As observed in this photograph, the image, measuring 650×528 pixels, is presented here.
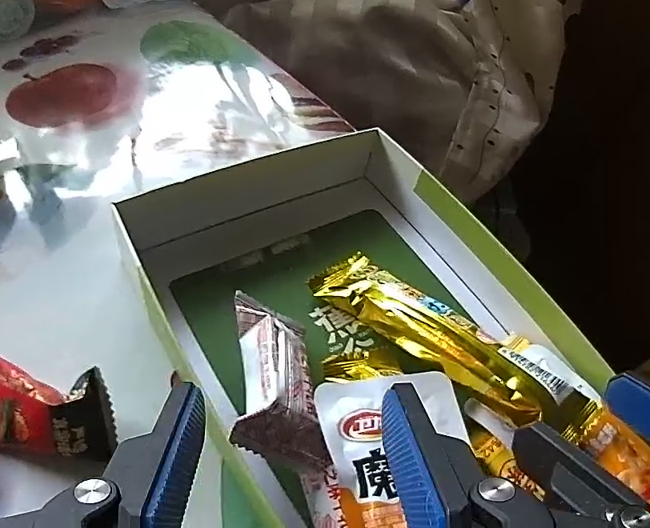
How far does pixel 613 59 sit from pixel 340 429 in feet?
2.58

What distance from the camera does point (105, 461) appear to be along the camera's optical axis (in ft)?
0.51

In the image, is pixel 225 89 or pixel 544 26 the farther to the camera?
pixel 544 26

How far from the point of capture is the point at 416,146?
572 millimetres

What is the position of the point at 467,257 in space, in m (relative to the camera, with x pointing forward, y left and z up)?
(0.235, -0.070, 0.003)

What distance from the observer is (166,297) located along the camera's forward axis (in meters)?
0.20

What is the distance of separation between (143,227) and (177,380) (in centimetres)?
7.1

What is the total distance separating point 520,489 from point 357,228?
187mm

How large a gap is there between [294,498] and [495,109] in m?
0.53

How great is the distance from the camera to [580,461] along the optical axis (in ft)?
0.39

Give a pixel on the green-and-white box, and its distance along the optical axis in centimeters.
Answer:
(493, 246), 21.9 centimeters

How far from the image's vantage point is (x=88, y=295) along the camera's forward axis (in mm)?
201

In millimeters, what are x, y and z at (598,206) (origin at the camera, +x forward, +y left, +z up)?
(787, -495, 105)

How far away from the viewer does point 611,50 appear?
0.65 metres

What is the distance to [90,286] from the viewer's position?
20.4 centimetres

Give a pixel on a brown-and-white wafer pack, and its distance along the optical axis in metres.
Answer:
(281, 383), 0.155 metres

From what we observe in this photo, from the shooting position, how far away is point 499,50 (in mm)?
502

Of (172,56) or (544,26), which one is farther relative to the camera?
(544,26)

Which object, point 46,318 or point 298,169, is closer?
point 46,318
